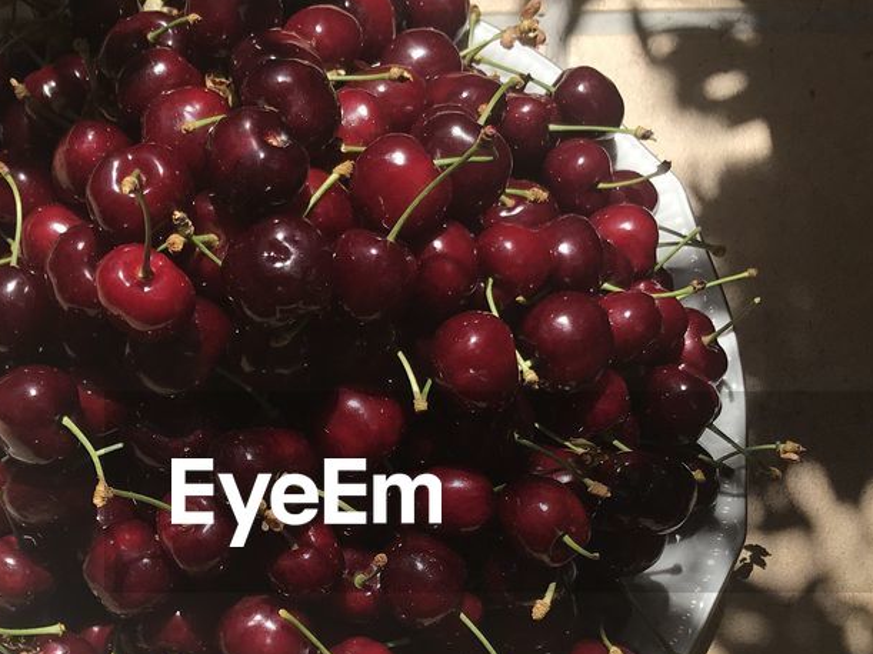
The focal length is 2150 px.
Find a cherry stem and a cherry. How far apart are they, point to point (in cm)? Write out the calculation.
Cherry stem: pixel (429, 189), depth ≈ 51.6 cm
Cherry: pixel (253, 163), depth ≈ 49.9 cm
Difference across the image ≈ 4.2 cm
Depth difference = 51.6 - 49.9 = 1.7 cm
Straight-line distance = √(difference across the image² + depth difference²) = √(4.2² + 1.7²) = 4.5 cm
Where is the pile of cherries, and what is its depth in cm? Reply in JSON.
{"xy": [256, 339], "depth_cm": 51.7}
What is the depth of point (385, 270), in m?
0.512
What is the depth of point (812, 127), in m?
0.723
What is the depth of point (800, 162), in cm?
72.0
